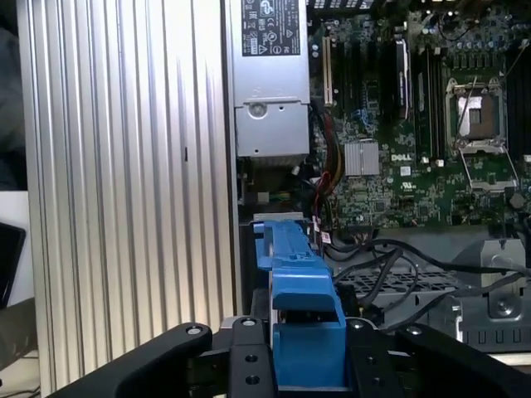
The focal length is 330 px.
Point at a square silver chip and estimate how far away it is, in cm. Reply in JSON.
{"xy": [362, 155], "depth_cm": 42.1}
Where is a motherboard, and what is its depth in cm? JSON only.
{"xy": [425, 89], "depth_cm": 42.1}
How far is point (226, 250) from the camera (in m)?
0.46
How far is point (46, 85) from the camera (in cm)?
44.7
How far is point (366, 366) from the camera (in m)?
0.08
